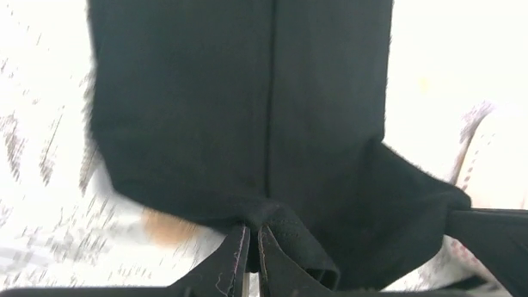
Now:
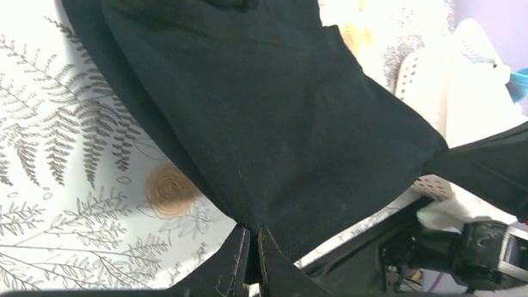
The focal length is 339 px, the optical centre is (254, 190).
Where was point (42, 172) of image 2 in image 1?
[28, 171]
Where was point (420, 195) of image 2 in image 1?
[470, 274]
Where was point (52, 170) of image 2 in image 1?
[39, 170]
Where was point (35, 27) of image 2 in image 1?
[59, 15]
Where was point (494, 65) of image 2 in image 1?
out of view
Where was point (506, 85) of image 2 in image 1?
out of view
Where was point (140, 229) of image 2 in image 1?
[126, 254]
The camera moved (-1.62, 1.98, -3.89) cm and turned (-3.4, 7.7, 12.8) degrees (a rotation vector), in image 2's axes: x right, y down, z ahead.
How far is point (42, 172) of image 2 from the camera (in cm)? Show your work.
Match in image 1: (28, 171)
Lens distortion: small
With the camera's turn undone = (28, 171) rotated by (3.4, -7.7, -12.8) degrees = (-45, 209)
Shift in x = -45 − 42 = -87 px
Pixels from centre = -45 − 254 = -299 px
Depth = (focal length × move right − pixels from centre × move ahead) ÷ shift = (339 × (-1.62) − (-299) × (-3.89)) ÷ (-87) = (-549.18 − 1163.11) ÷ (-87) = -1712.29 ÷ (-87) = 19.7 cm
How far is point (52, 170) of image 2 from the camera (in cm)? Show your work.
Match in image 1: (39, 170)
Lens distortion: small
With the camera's turn undone = (39, 170) rotated by (3.4, -7.7, -12.8) degrees = (-33, 205)
Shift in x = -33 − 52 = -85 px
Pixels from centre = -33 − 254 = -287 px
Depth = (focal length × move right − pixels from centre × move ahead) ÷ shift = (339 × (-1.62) − (-287) × (-3.89)) ÷ (-85) = (-549.18 − 1116.43) ÷ (-85) = -1665.61 ÷ (-85) = 19.6 cm
